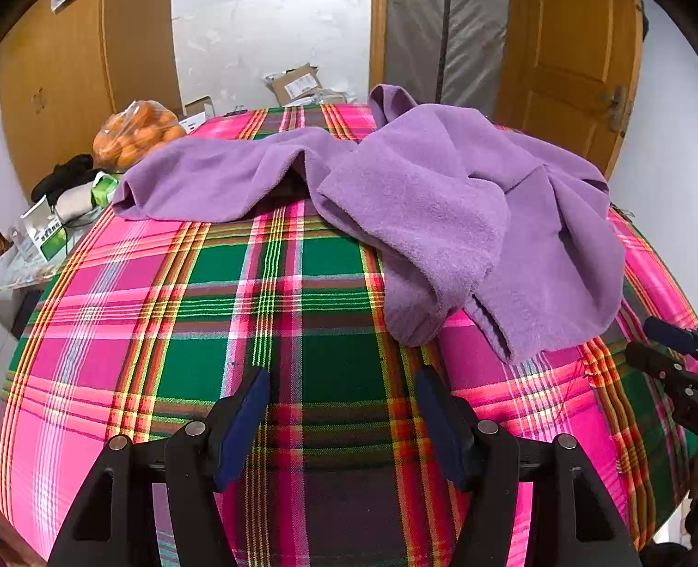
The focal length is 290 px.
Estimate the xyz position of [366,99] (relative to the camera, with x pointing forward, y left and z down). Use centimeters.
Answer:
(118.3, -8.7, -90.3)

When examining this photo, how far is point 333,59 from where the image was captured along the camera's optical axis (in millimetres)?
1031

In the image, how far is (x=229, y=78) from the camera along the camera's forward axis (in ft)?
3.41

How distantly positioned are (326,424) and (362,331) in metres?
0.05

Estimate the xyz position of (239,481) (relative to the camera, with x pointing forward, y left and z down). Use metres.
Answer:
(0.088, 0.044, 0.079)

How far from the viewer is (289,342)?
13.6 centimetres

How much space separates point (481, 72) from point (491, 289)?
6.139 ft

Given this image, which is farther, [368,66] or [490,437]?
[368,66]

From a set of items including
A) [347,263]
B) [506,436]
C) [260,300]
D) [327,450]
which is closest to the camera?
[506,436]

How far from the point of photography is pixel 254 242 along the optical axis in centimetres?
19.0

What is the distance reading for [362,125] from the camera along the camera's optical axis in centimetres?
40.6

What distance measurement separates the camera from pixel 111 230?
21.0cm

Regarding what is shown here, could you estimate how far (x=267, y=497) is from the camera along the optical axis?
84 millimetres

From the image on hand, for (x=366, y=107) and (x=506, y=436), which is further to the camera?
(x=366, y=107)

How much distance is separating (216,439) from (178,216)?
0.683 ft

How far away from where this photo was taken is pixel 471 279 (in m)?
0.10

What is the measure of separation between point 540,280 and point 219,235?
0.23m

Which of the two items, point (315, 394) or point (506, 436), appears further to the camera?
point (315, 394)

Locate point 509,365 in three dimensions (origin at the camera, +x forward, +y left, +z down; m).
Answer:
(0.126, -0.083, 0.041)

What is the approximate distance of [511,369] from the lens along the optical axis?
0.12 meters

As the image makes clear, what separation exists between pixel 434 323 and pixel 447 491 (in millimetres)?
74

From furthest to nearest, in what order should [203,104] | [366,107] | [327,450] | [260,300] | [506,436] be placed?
[203,104]
[366,107]
[260,300]
[327,450]
[506,436]

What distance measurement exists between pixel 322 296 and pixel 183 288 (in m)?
0.09
